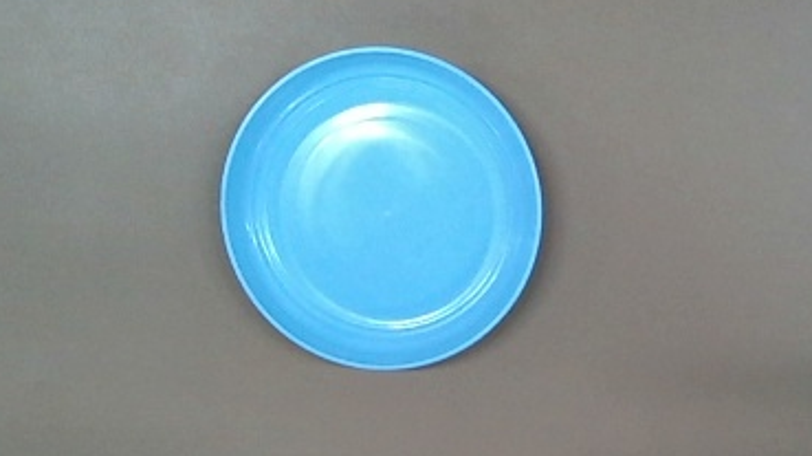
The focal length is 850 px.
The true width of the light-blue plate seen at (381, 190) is twenty centimetres.
